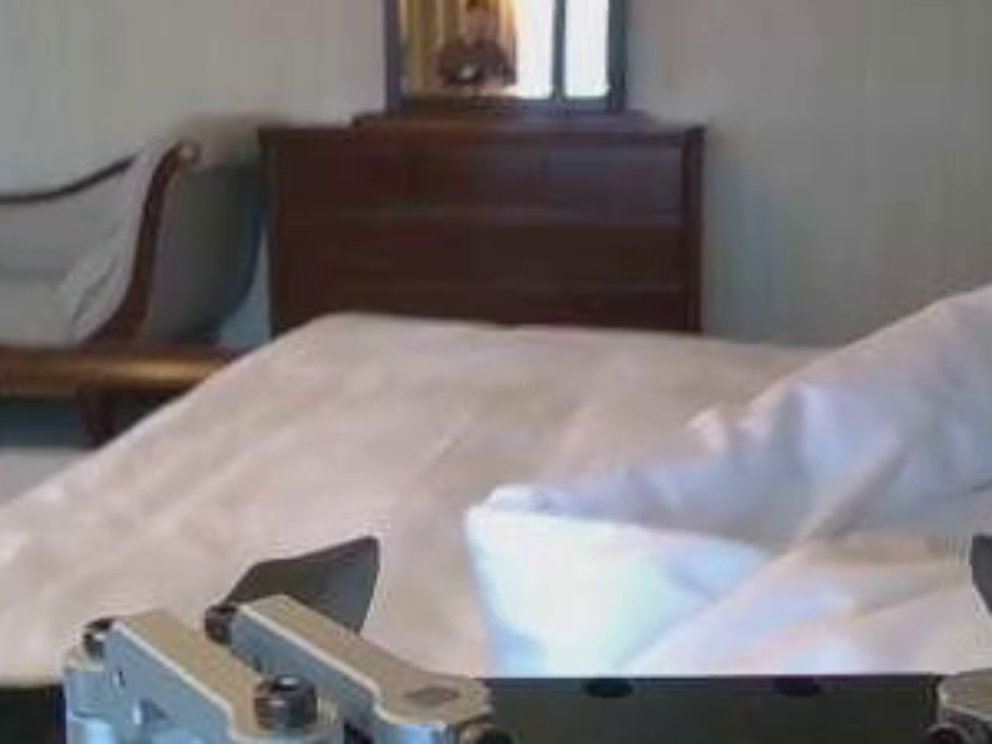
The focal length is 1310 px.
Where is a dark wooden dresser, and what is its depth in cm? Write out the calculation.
Location: (444, 216)
Endpoints: (273, 225), (699, 221)
Apparent size = sqrt((699 - 273)**2 + (225 - 221)**2) = 426 px
Actual size ~ 106.7 cm
Depth = focal length * actual size / apparent size = 1310 * 106.7 / 426 = 328.1 cm
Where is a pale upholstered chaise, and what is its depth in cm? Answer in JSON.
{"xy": [133, 249], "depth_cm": 305.8}
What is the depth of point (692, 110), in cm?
357.1
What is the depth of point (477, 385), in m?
1.498
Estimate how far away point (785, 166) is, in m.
3.570
